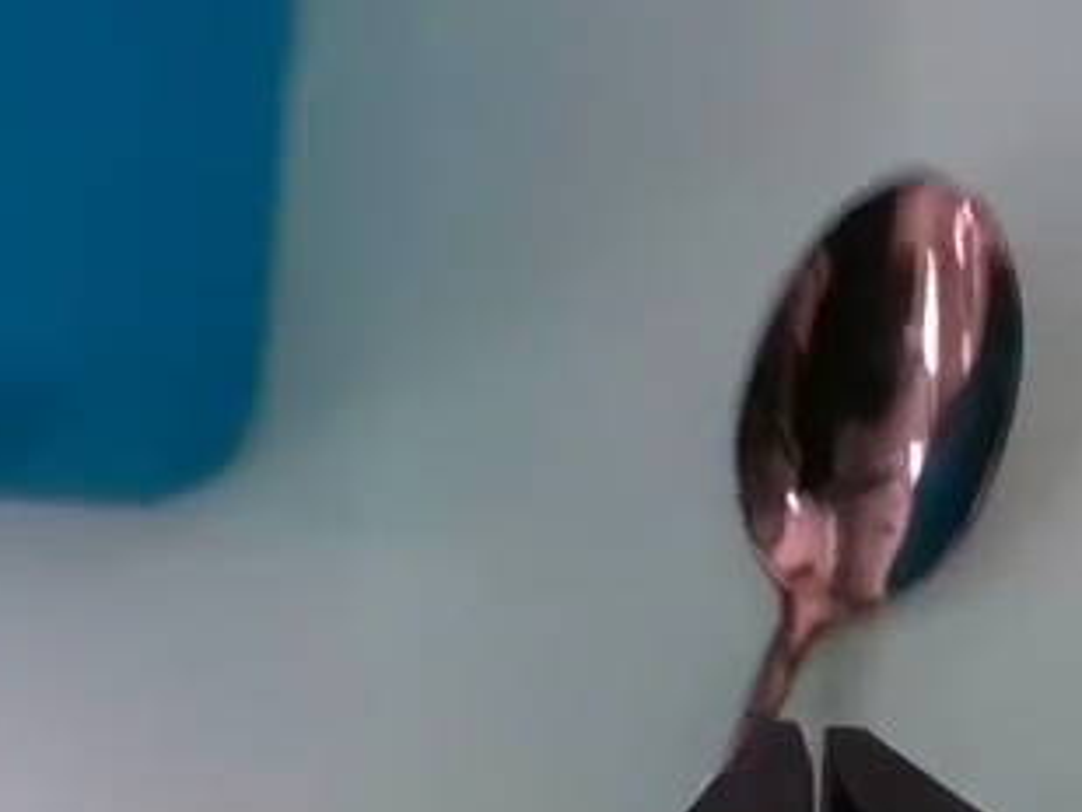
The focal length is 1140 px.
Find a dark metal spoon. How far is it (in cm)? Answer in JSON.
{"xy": [884, 390], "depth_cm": 13.5}
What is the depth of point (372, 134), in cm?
16.4
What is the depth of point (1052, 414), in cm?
14.9
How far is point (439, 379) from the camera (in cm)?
16.0
